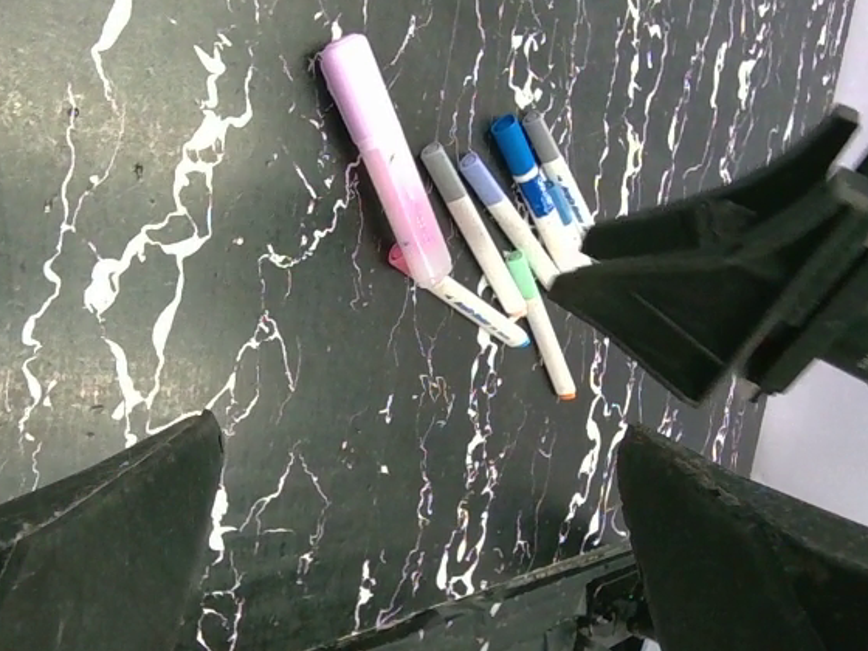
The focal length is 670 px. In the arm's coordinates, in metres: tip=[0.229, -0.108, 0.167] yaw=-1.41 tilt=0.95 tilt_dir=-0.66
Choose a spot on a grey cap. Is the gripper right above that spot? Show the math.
Grey cap: at (437, 160)
Going straight down, the gripper lands at: (132, 310)
Error right in the image ~ 0.154 m
Error up in the image ~ 0.053 m
Image right, in the arm's axes = (cos(yaw), sin(yaw)) = (cos(-1.41), sin(-1.41)) = (0.160, -0.987)
Image up, in the arm's axes = (-sin(yaw), cos(yaw)) = (0.987, 0.160)
Move = error right * image right + error up * image up = 0.154 * (0.160, -0.987) + 0.053 * (0.987, 0.160) = (0.077, -0.144) m
Target = tip + move = (0.229, -0.108) + (0.077, -0.144) = (0.306, -0.252) m
Length of the move = sqrt(0.077**2 + (-0.144)**2) = 0.163 m
Lined up (within 0.02 m)? 0.163 >= 0.02, so no
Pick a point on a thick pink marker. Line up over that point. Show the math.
Thick pink marker: at (351, 70)
Going straight down, the gripper lands at: (132, 310)
Error right in the image ~ 0.095 m
Error up in the image ~ 0.091 m
Image right, in the arm's axes = (cos(yaw), sin(yaw)) = (cos(-1.41), sin(-1.41)) = (0.160, -0.987)
Image up, in the arm's axes = (-sin(yaw), cos(yaw)) = (0.987, 0.160)
Move = error right * image right + error up * image up = 0.095 * (0.160, -0.987) + 0.091 * (0.987, 0.160) = (0.105, -0.079) m
Target = tip + move = (0.229, -0.108) + (0.105, -0.079) = (0.334, -0.187) m
Length of the move = sqrt(0.105**2 + (-0.079)**2) = 0.131 m
Lined up already (within 0.02 m)? 0.131 >= 0.02, so no
